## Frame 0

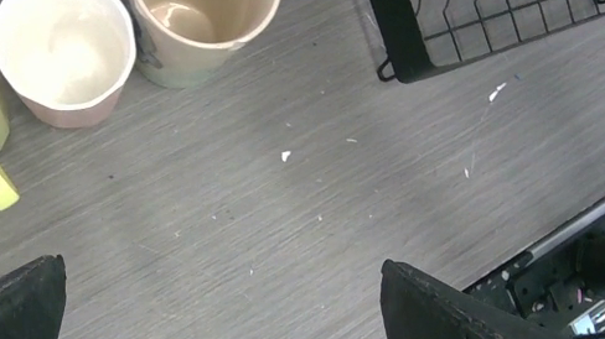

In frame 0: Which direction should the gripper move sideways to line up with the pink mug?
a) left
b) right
a
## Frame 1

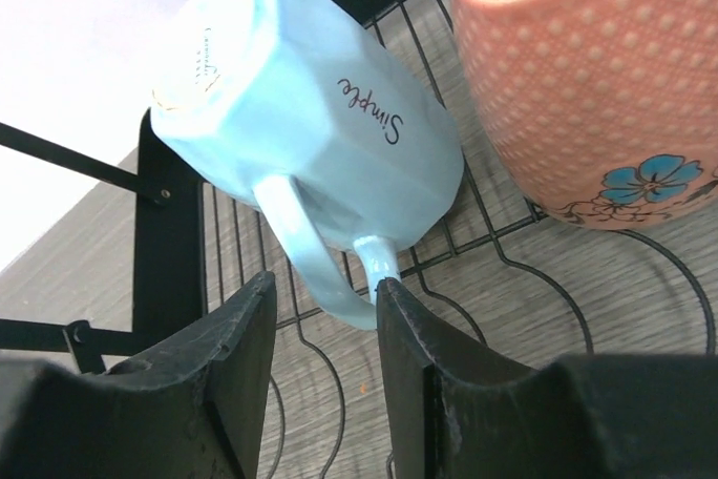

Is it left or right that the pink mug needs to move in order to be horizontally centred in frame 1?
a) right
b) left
b
